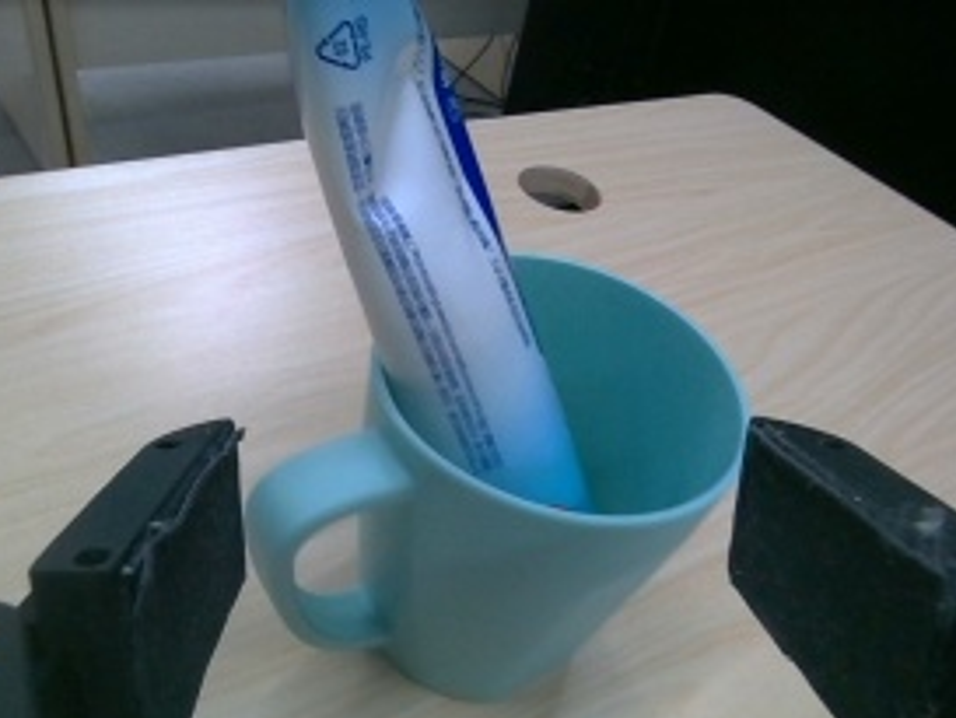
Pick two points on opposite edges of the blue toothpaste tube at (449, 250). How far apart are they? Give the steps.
Physical size ≈ 3.1 cm
Opposite edges: (357, 282), (500, 234)
Size in the image = √((500 - 357)² + (282 - 234)²) = 151 px
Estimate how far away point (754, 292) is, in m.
0.40
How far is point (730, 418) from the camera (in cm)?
17.4
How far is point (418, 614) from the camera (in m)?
0.19
